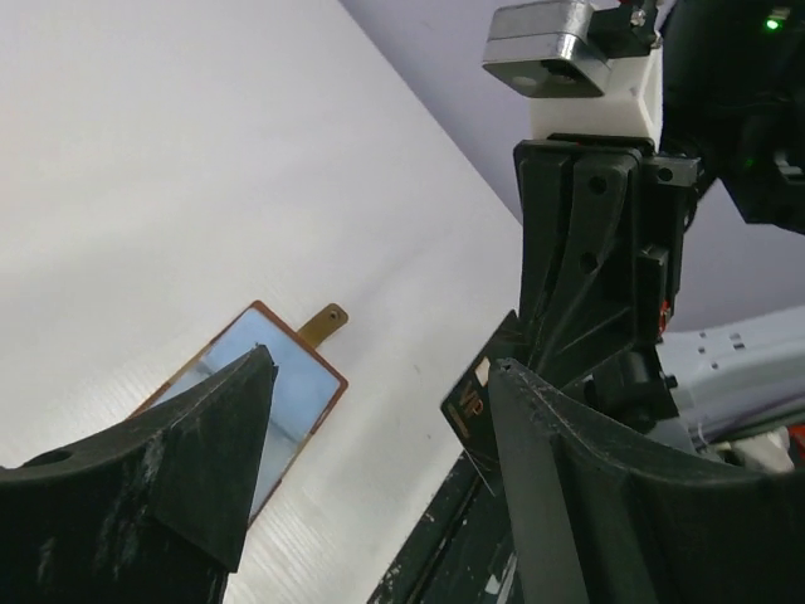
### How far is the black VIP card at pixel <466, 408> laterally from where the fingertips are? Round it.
right: 3 cm

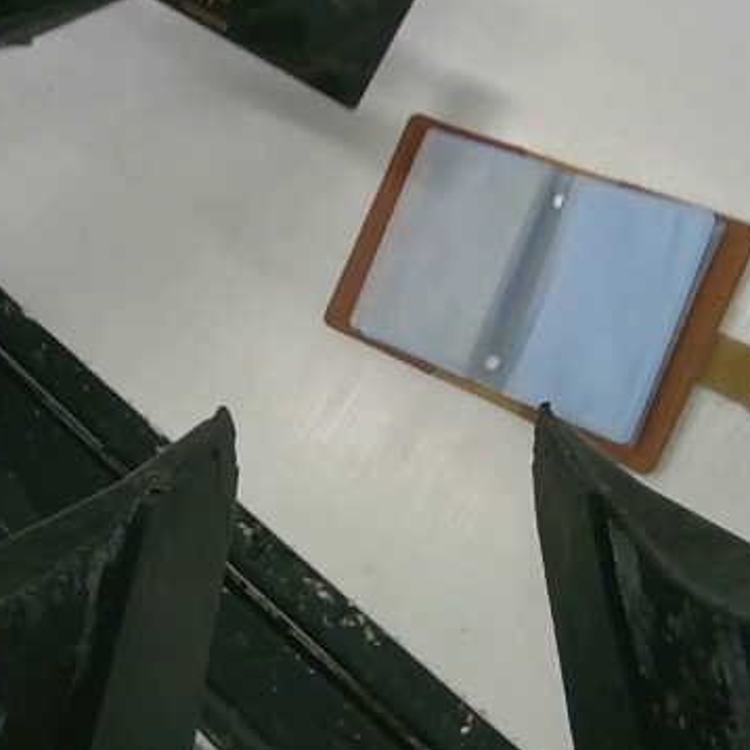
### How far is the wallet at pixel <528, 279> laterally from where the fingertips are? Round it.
right: 5 cm

